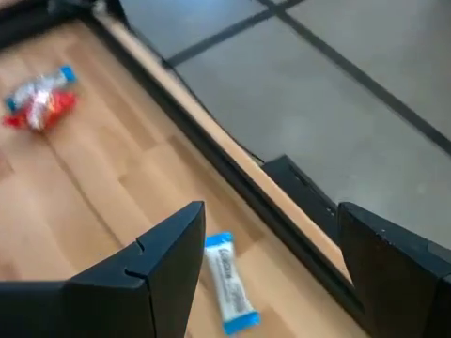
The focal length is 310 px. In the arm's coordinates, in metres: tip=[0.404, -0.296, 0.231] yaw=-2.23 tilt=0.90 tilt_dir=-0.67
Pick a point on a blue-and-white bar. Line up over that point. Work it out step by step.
Blue-and-white bar: pixel (231, 295)
Where the gripper would land: (257, 303)
Offset right in the picture ≈ -0.026 m
Offset up in the picture ≈ 0.005 m
Picture right, in the arm's axes = (cos(yaw), sin(yaw)) = (cos(-2.23), sin(-2.23)) = (-0.612, -0.790)
Picture up, in the arm's axes = (-sin(yaw), cos(yaw)) = (0.790, -0.612)
Move = offset right × picture right + offset up × picture up = -0.026 × (-0.612, -0.790) + 0.005 × (0.790, -0.612) = (0.020, 0.017) m
New position = tip + move = (0.404, -0.296) + (0.020, 0.017) = (0.424, -0.279) m
Distance to move = √(0.020² + 0.017²) = 0.026 m
Already lined up (within 0.02 m)? 0.026 ≥ 0.02, so no
